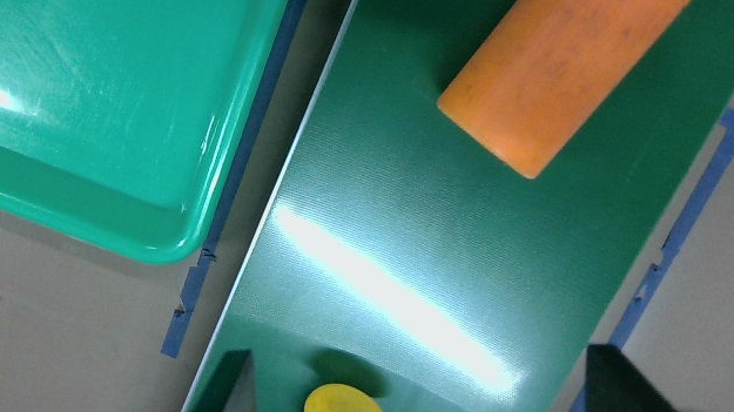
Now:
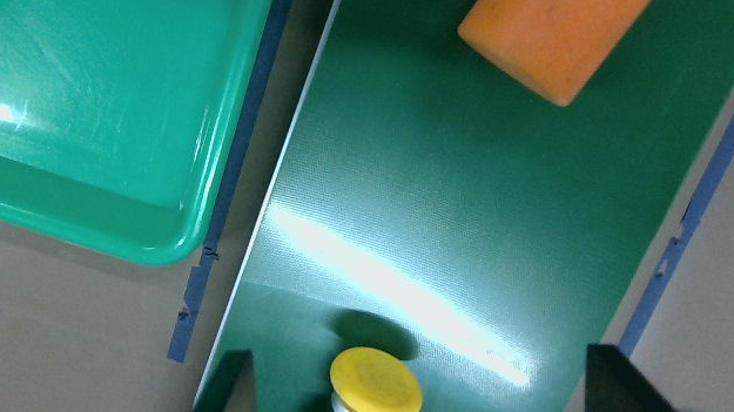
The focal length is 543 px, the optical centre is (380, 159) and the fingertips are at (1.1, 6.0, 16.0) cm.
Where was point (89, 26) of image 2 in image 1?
[104, 30]
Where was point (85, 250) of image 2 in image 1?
[87, 245]
